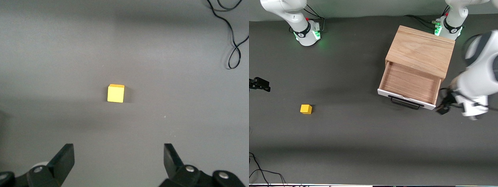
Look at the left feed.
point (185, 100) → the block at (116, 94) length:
25 centimeters
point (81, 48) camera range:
52 centimeters
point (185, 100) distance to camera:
55 centimeters
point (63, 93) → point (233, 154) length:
69 centimeters
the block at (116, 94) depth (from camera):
50 centimeters
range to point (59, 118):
57 centimeters
